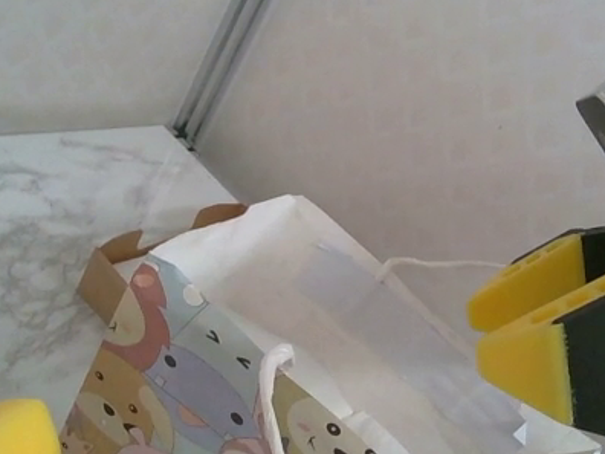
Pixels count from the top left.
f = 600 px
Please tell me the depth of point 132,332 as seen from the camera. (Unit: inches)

10.0 inches

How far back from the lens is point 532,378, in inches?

7.5 inches

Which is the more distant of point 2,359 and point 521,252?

Point 521,252

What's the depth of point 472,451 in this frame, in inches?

12.5 inches

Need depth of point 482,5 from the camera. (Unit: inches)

25.8 inches

